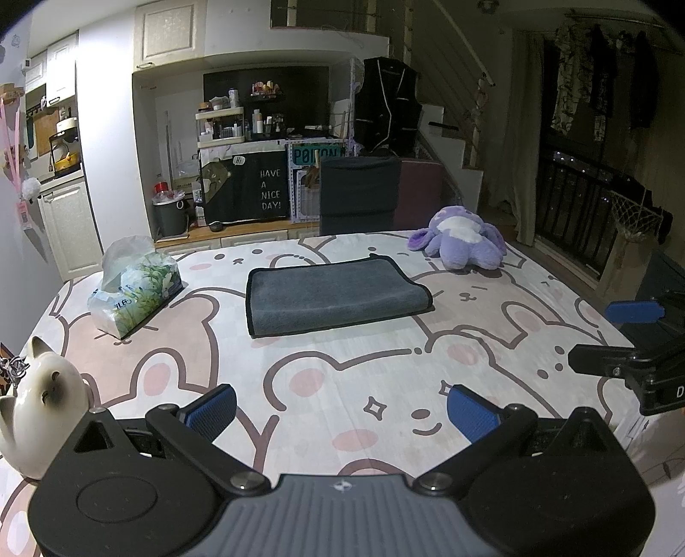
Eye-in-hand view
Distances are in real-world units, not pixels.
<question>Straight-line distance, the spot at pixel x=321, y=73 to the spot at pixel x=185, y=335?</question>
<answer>238.9 centimeters</answer>
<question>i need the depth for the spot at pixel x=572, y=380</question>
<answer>39.4 centimeters</answer>
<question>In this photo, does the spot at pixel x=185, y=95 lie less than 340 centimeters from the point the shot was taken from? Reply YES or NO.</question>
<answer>YES</answer>
